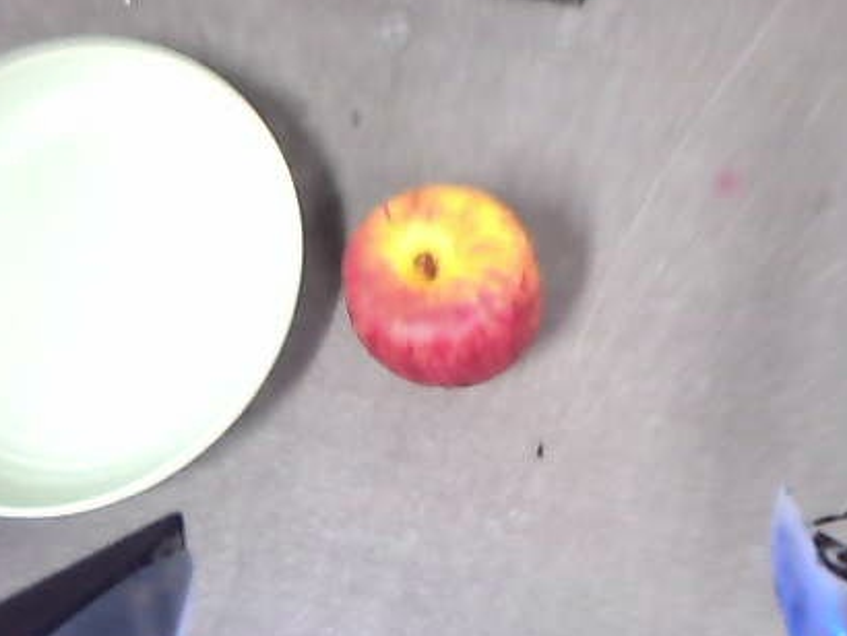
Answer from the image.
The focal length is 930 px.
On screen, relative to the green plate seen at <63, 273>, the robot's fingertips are lower.
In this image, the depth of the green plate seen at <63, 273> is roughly 399 millimetres.
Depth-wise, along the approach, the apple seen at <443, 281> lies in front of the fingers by 189 millimetres.
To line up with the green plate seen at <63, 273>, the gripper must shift left.
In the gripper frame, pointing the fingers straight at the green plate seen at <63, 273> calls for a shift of 181 millimetres to the left and 37 millimetres down.
